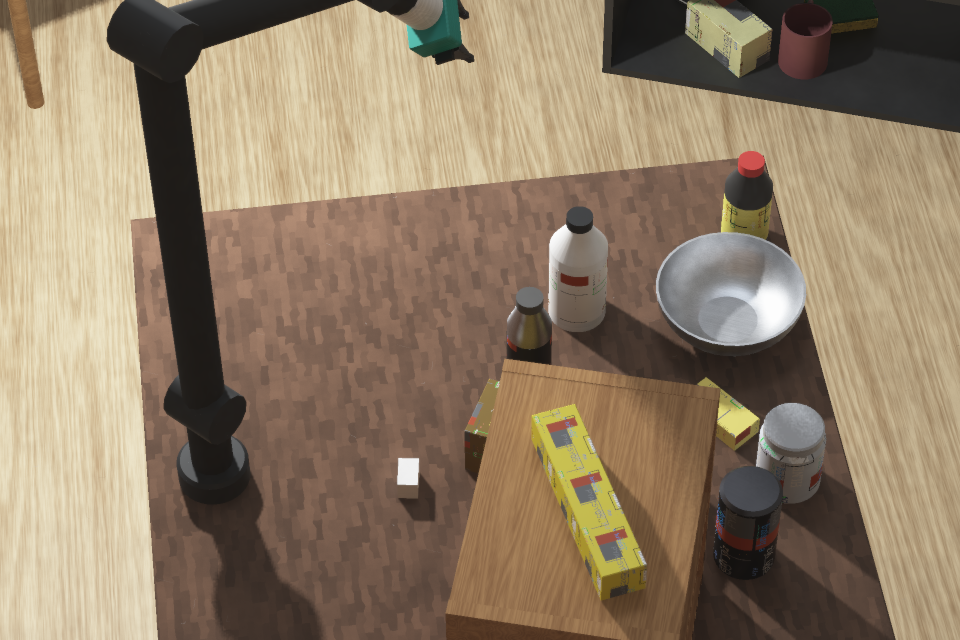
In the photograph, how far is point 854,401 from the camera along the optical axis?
13.227 feet

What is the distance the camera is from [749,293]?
10.393ft

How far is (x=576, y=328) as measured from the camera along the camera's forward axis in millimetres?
3135

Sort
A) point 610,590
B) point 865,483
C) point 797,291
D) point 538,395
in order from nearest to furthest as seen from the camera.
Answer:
point 610,590 → point 538,395 → point 797,291 → point 865,483

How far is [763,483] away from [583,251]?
0.366 meters

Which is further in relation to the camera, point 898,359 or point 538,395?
point 898,359

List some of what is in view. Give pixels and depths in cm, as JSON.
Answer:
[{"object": "jar", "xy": [793, 449], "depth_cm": 290.6}]

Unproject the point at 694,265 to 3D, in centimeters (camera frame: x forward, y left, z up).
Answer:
(316.7, -24.8, 6.3)

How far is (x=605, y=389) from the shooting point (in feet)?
8.794

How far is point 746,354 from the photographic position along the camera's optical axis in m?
3.077

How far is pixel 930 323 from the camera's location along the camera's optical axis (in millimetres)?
4127

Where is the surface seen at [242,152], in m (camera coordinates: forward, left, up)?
(4.368, 0.379, 0.267)

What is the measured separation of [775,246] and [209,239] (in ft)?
2.186

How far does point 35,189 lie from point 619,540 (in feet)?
6.649

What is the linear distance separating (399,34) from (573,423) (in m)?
2.030

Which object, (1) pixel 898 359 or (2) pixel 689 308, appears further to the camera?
(1) pixel 898 359

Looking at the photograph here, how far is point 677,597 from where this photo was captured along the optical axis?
2.522 metres

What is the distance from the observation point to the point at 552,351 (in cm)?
312.2
